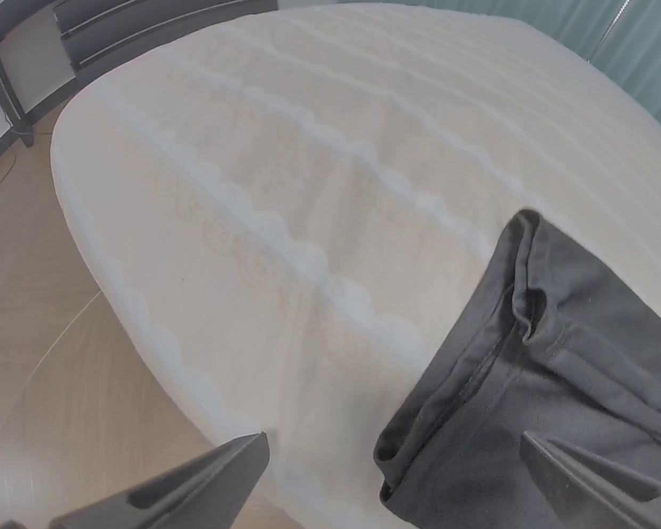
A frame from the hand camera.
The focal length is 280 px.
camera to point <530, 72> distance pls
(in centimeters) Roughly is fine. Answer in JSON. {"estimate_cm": 33}
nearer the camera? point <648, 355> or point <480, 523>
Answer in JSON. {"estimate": "point <480, 523>"}
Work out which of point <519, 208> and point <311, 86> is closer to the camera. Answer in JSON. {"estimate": "point <519, 208>"}
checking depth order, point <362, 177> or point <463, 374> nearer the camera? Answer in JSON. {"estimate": "point <463, 374>"}
